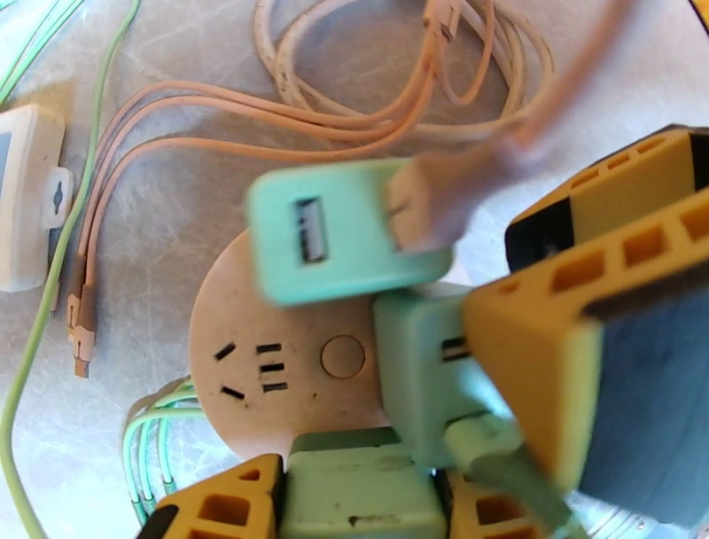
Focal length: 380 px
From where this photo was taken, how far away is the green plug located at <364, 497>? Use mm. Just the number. 77
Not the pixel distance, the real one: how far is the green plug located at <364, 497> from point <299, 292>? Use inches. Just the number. 2.0
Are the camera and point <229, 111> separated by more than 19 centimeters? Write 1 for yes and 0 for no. 0
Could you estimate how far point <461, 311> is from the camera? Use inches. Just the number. 3.0
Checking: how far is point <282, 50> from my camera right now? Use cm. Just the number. 13.1
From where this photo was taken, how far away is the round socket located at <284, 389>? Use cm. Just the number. 11.4
